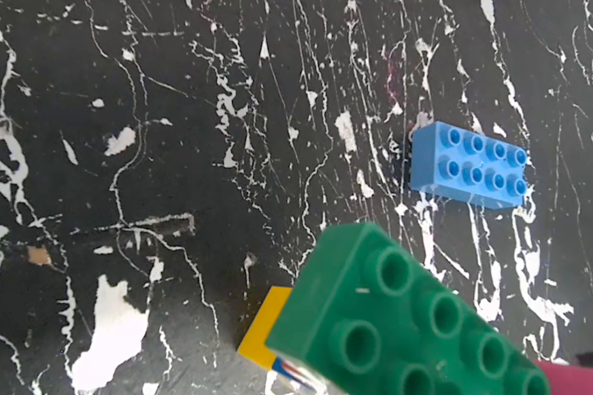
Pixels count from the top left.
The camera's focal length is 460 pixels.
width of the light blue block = 3.6 centimeters
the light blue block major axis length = 6.5 centimeters
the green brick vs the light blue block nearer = The green brick
